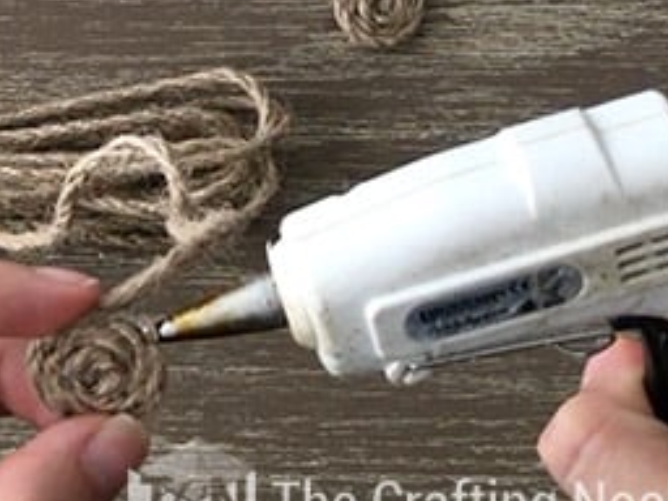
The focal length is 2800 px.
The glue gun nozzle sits 0.597m from the camera.
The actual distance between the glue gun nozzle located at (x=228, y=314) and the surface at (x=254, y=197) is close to 0.112m.
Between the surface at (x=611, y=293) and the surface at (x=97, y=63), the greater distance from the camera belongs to the surface at (x=97, y=63).
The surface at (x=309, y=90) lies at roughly 0.725m from the camera.
